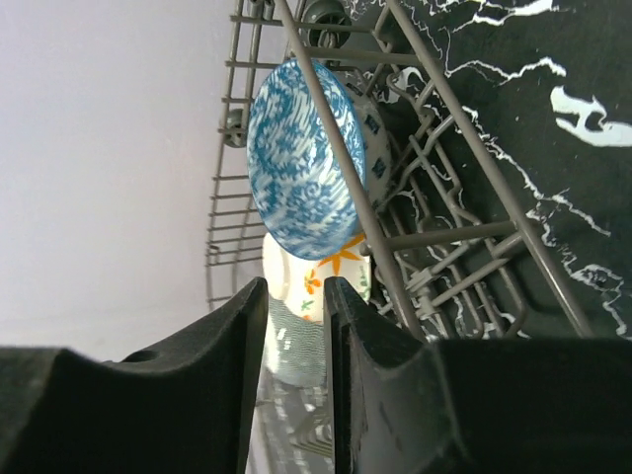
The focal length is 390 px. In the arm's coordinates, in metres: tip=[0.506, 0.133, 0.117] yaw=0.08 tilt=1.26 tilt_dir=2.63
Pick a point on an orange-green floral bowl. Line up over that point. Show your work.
Orange-green floral bowl: pixel (294, 278)
Where the gripper would land: (487, 253)
Error right in the picture ≈ -0.120 m
Error up in the picture ≈ -0.053 m
Picture right, in the arm's axes = (cos(yaw), sin(yaw)) = (cos(0.08), sin(0.08)) = (0.997, 0.080)
Picture up, in the arm's axes = (-sin(yaw), cos(yaw)) = (-0.080, 0.997)
Move = error right · picture right + error up · picture up = -0.120 · (0.997, 0.080) + (-0.053) · (-0.080, 0.997) = (-0.115, -0.062) m
Goal = tip + move = (0.506, 0.133) + (-0.115, -0.062) = (0.391, 0.071) m
Distance to move = √((-0.115)² + (-0.062)²) = 0.131 m
Lined up before the move (within 0.02 m)? 0.131 ≥ 0.02, so no
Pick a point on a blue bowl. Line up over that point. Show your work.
Blue bowl: pixel (303, 201)
Where the gripper would land: (487, 253)
Error right in the picture ≈ -0.131 m
Error up in the picture ≈ 0.001 m
Picture right, in the arm's axes = (cos(yaw), sin(yaw)) = (cos(0.08), sin(0.08)) = (0.997, 0.080)
Picture up, in the arm's axes = (-sin(yaw), cos(yaw)) = (-0.080, 0.997)
Move = error right · picture right + error up · picture up = -0.131 · (0.997, 0.080) + 0.001 · (-0.080, 0.997) = (-0.131, -0.009) m
Goal = tip + move = (0.506, 0.133) + (-0.131, -0.009) = (0.375, 0.124) m
Distance to move = √((-0.131)² + (-0.009)²) = 0.131 m
Lined up before the move (within 0.02 m)? 0.131 ≥ 0.02, so no
